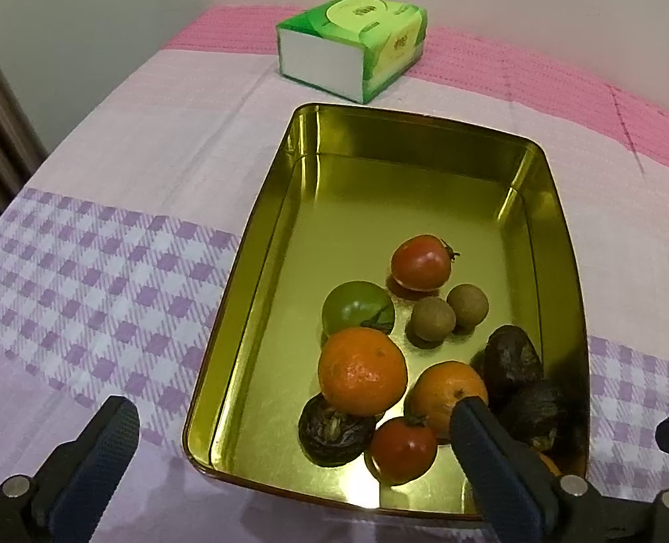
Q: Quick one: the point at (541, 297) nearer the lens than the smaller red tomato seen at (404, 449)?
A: nope
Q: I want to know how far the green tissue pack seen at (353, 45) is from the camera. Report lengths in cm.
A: 30.6
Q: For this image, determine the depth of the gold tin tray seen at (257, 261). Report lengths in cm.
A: 22.2
